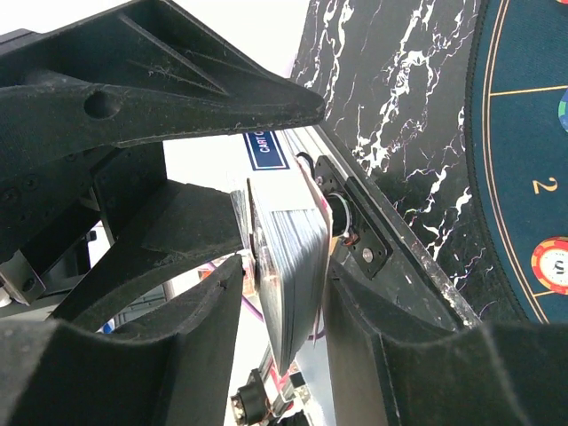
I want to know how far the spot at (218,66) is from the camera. approx. 0.136 metres
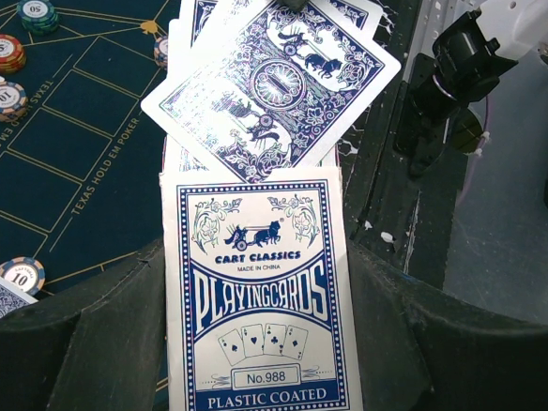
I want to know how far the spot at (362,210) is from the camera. approx. 0.478 metres
